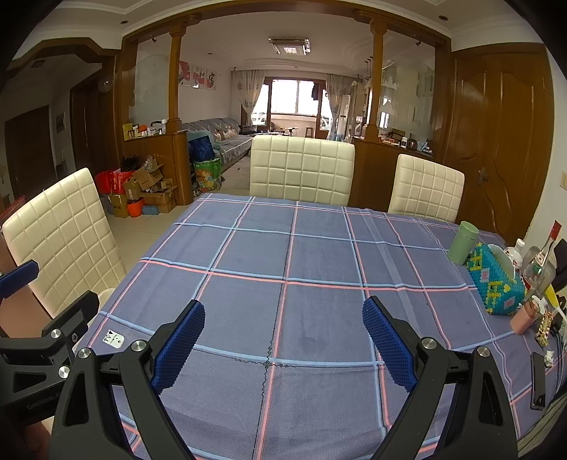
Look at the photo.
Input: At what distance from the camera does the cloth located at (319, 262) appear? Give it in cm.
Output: 46.5 cm
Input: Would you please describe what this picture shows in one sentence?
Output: A gripper with blue-padded fingers reaches over a large cloth-covered table surrounded by cream chairs, with assorted items on the right and a living area with a sofa and a bright window in the background.
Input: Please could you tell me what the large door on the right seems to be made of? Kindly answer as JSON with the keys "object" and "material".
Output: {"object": "large door on the right", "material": "wood"}
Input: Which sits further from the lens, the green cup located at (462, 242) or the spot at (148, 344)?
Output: the green cup located at (462, 242)
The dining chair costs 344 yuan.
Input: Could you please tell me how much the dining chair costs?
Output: 344 yuan
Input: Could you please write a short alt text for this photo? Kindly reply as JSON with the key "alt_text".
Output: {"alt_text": "Black gripper jaws with blue pads above a table in a home, with chairs around it and a sitting area beyond"}
